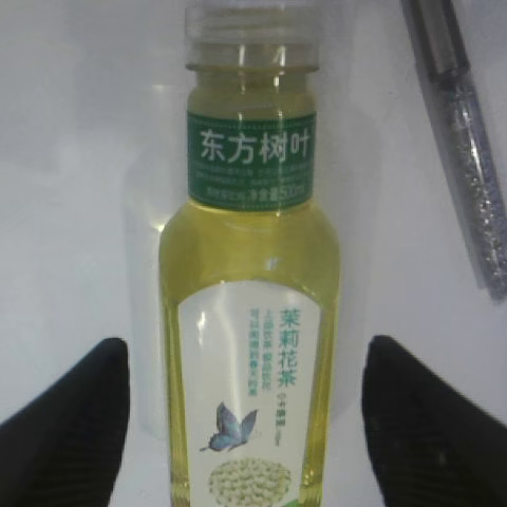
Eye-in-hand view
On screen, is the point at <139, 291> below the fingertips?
no
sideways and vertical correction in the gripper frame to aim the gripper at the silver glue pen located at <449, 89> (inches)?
right 2.8, up 2.2
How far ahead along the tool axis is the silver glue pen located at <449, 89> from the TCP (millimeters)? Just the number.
89
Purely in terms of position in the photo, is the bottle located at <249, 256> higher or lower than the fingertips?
higher
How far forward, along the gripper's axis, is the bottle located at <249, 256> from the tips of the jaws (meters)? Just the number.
0.042
